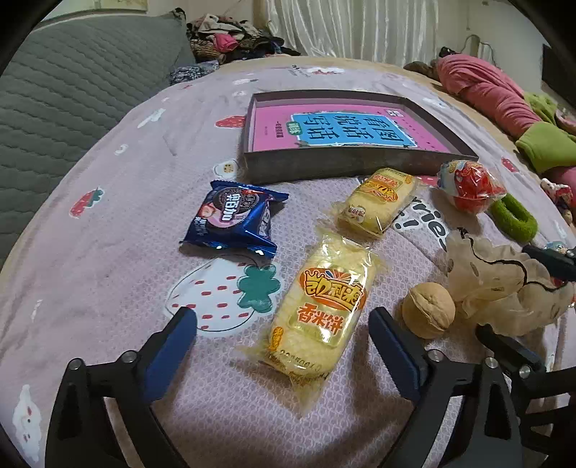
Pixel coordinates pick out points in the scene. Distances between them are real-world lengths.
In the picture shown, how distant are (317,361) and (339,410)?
3.4cm

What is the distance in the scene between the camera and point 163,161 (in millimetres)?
249

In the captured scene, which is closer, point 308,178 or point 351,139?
point 308,178

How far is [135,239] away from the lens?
0.165 metres

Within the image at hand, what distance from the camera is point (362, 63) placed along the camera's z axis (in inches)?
35.91

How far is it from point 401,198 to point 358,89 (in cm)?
41.2

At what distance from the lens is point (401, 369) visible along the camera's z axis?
6.8 centimetres

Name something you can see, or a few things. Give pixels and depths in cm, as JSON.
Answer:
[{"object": "box lid", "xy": [324, 166], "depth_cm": 20.8}, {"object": "bedspread", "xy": [108, 202], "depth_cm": 20.3}]

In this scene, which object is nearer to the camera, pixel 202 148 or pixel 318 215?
pixel 318 215

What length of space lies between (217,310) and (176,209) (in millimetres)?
112

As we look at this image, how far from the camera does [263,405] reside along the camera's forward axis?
92 millimetres

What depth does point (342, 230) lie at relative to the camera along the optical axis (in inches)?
6.57

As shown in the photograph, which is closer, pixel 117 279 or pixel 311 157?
pixel 117 279

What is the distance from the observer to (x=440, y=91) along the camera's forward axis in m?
0.591

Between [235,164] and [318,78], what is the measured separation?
0.458 m

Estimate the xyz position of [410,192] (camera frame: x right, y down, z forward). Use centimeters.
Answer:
(10.7, -4.6, 16.3)

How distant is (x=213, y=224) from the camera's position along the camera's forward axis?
146 mm

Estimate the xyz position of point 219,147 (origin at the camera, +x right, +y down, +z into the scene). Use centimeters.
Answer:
(-8.4, -12.7, 25.9)
